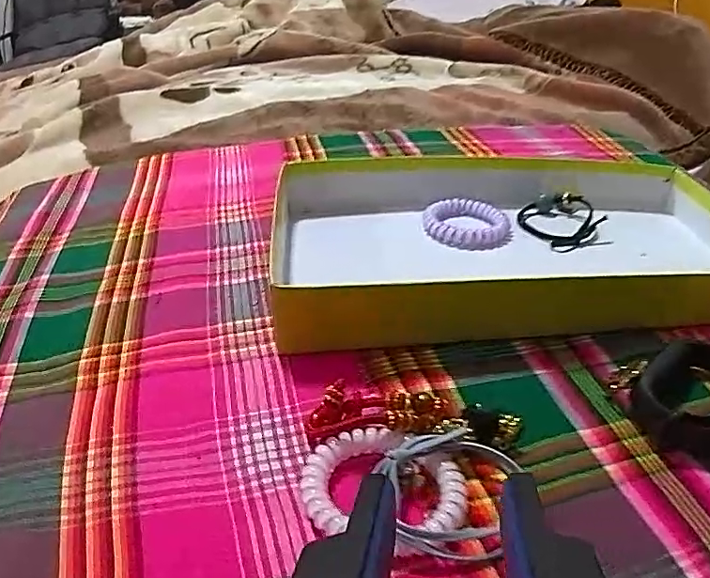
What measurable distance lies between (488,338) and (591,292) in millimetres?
51

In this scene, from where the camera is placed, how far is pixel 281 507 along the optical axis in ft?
0.596

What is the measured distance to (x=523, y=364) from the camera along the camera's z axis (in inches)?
9.51

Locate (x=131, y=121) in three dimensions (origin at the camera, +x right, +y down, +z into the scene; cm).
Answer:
(-33.1, -24.5, 77.8)

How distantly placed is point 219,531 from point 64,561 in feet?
0.187

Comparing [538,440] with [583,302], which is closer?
[538,440]

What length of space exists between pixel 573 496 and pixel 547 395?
54 millimetres

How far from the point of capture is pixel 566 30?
99.0 centimetres

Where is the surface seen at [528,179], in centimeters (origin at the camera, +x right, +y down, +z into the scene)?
(11.5, -7.5, 37.2)

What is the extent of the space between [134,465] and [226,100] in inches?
28.01

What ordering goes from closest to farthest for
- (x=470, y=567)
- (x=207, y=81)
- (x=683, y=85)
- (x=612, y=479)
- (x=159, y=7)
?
(x=470, y=567)
(x=612, y=479)
(x=683, y=85)
(x=207, y=81)
(x=159, y=7)

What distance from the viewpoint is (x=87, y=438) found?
0.679 ft

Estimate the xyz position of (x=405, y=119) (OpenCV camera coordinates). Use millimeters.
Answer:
(63, -232, 765)

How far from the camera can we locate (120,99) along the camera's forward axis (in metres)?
0.830

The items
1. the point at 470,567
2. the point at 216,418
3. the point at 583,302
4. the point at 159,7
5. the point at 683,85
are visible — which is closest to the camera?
the point at 470,567

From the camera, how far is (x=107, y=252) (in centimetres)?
33.7

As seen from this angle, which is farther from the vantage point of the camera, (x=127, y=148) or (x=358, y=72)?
(x=358, y=72)

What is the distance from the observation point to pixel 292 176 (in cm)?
35.9

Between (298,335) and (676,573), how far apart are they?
173mm

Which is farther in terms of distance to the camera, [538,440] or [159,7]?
[159,7]

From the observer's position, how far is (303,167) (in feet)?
1.178

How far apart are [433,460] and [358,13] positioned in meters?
1.385

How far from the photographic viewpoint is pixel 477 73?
1019mm
